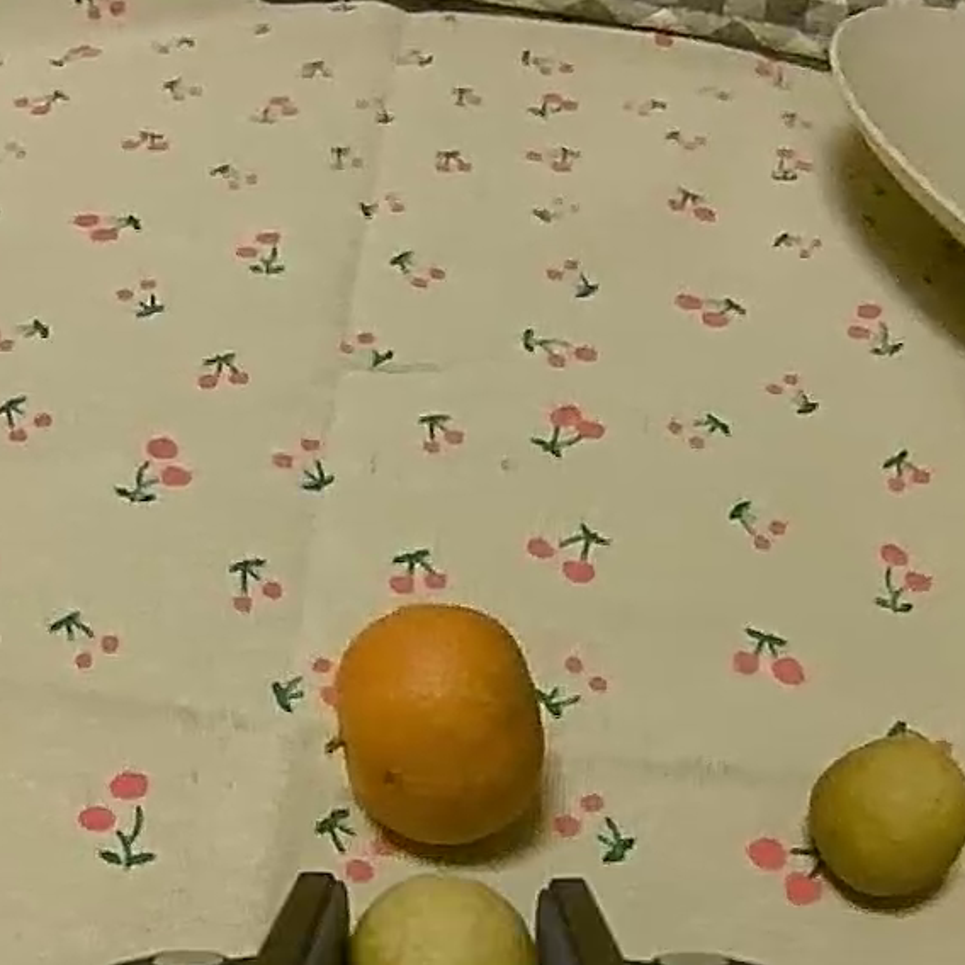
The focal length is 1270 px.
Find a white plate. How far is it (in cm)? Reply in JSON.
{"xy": [955, 99], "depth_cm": 35.4}
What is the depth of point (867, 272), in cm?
31.3
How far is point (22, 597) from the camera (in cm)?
21.9
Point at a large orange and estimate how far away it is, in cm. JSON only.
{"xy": [437, 697], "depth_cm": 18.0}
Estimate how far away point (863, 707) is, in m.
0.227
